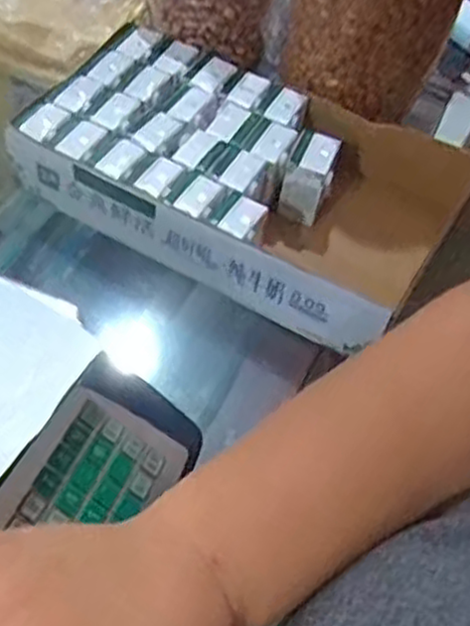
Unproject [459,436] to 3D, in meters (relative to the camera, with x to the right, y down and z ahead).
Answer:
(0.093, 0.052, 0.330)

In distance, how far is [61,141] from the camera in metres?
0.710

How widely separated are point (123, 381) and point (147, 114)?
0.307 m

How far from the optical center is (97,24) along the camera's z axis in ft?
2.818

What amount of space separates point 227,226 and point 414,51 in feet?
0.894

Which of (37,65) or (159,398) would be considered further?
(37,65)

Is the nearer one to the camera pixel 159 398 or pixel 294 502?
pixel 294 502

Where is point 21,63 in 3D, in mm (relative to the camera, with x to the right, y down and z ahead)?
(-241, -279, 854)

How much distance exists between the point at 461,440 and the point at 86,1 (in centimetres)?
76.7

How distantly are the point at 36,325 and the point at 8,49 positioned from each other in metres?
0.464

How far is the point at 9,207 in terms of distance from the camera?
0.988 meters

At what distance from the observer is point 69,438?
528mm

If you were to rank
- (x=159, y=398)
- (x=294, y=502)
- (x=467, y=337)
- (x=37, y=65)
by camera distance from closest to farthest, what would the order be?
(x=294, y=502) < (x=467, y=337) < (x=159, y=398) < (x=37, y=65)

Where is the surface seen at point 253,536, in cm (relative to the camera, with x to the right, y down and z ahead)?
(0.7, 8.8, 30.1)

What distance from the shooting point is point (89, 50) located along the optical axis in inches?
32.67

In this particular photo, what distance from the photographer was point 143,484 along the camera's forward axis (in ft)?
1.792

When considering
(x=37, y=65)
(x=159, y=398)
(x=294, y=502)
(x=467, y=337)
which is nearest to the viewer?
(x=294, y=502)

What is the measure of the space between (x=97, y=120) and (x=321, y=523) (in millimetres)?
534

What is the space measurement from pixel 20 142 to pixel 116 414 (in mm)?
308

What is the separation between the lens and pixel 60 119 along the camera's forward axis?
0.725 m

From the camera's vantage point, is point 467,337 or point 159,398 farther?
point 159,398

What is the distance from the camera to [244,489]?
31.5 cm

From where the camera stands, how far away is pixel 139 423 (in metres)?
0.559
